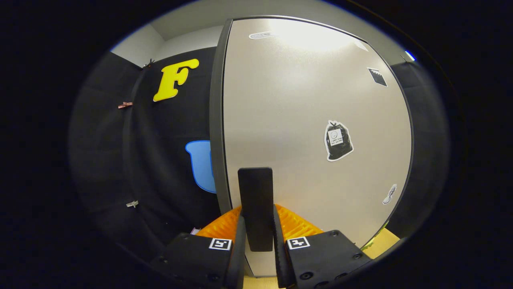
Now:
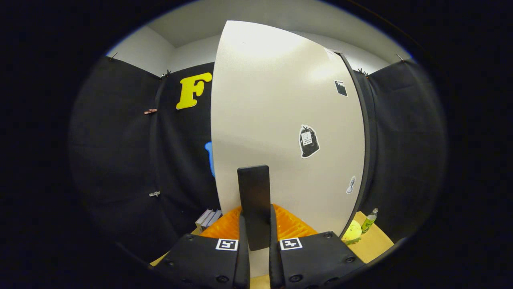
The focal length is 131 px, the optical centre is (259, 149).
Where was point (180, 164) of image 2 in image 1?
[157, 169]
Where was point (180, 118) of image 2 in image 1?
[156, 113]
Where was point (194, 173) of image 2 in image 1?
[173, 179]
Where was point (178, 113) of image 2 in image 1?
[154, 107]
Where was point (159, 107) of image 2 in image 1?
[135, 100]
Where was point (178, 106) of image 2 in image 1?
[155, 98]
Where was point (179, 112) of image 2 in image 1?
[156, 105]
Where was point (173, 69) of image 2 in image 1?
[157, 58]
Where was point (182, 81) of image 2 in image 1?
[163, 69]
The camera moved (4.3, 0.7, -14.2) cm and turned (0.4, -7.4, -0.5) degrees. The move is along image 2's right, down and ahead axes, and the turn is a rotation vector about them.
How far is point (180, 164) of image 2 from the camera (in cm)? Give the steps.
In image 1: (157, 169)
Lens distortion: too large to triangulate
Depth by eye: about 79.3 cm
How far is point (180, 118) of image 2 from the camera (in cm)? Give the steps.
In image 1: (156, 113)
Lens distortion: too large to triangulate
Depth by eye: about 77.8 cm
